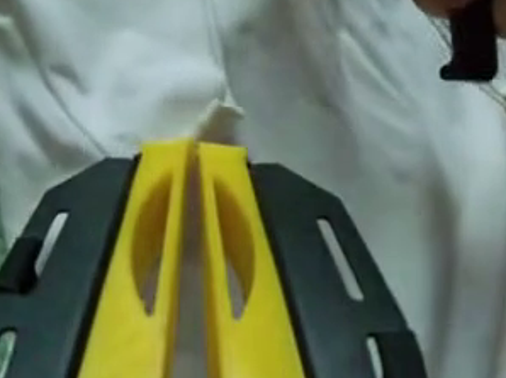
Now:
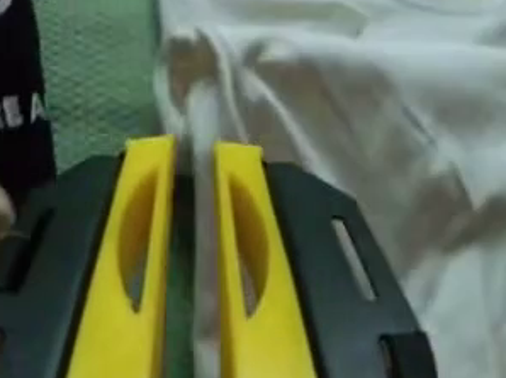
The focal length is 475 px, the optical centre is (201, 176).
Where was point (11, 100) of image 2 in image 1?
out of view
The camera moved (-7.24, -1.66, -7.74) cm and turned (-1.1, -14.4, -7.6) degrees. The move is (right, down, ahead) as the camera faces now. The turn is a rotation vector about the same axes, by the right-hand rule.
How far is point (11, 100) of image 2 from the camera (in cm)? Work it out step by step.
In image 1: out of view, so can't triangulate
Estimated depth ≈ 25.3 cm
